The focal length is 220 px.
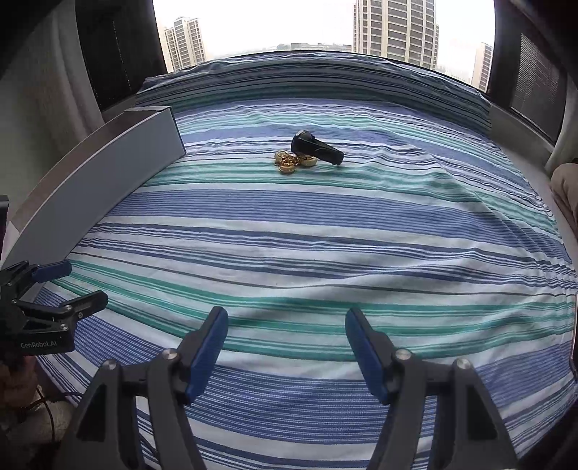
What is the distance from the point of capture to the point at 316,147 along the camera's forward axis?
0.900 feet

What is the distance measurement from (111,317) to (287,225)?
220 millimetres

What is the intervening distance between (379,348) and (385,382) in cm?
1.6

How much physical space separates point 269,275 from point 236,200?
114 millimetres

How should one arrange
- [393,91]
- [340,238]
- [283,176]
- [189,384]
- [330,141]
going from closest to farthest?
1. [189,384]
2. [340,238]
3. [283,176]
4. [330,141]
5. [393,91]

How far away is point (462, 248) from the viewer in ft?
0.640

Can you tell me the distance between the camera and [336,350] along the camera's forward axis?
15.5cm

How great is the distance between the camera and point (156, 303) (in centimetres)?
18.4

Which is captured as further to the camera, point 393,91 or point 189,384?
point 393,91

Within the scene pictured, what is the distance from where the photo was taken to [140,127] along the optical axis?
0.837 feet

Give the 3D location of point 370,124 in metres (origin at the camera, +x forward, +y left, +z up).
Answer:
(0.376, -0.170, 0.254)

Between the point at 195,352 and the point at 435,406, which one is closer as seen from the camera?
the point at 195,352

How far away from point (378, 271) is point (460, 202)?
0.185m

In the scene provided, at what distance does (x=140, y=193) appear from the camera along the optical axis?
299 mm

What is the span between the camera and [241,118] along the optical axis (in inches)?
17.06

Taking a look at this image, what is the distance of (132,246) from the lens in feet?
0.762

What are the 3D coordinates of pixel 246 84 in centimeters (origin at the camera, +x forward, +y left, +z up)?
(50.2, 11.4, 47.2)

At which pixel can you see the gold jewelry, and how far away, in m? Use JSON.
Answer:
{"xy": [294, 161], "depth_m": 0.294}
